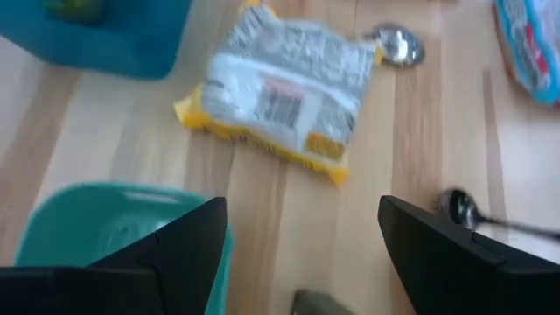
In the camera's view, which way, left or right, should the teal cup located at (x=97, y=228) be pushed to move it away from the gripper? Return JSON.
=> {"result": "left"}
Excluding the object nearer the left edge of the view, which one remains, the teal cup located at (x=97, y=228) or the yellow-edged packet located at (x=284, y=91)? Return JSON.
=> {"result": "the yellow-edged packet"}
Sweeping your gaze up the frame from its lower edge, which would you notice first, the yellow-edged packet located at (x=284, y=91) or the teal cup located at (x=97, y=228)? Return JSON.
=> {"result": "the teal cup"}
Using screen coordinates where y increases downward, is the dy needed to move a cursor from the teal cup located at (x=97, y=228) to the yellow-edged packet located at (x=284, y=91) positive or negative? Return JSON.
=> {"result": "negative"}
